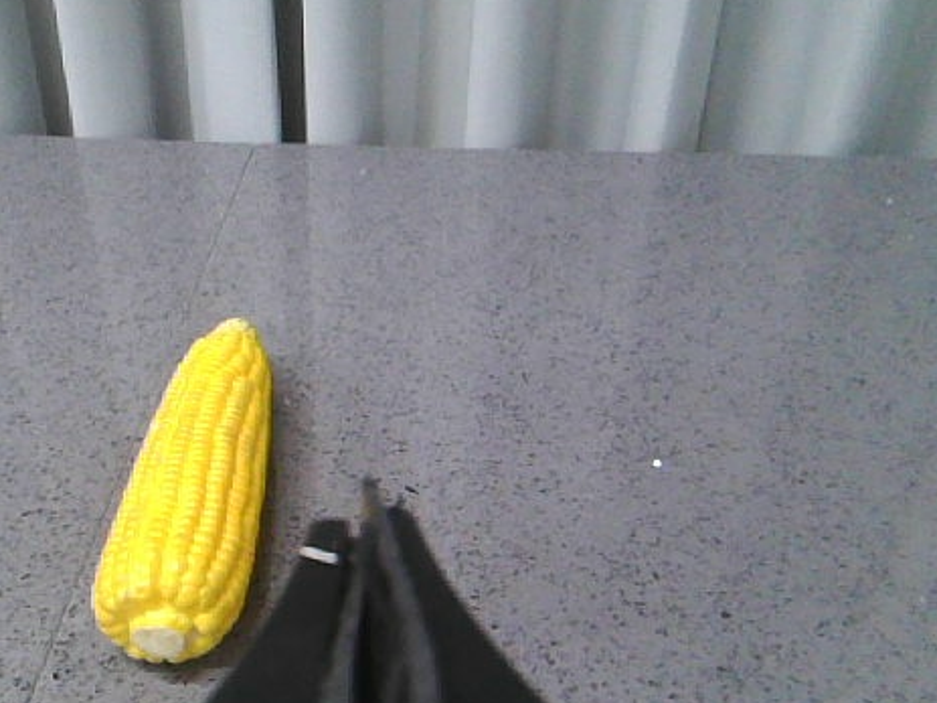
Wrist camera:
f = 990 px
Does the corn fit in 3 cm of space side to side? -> no
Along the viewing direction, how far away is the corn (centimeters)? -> about 32.4 cm
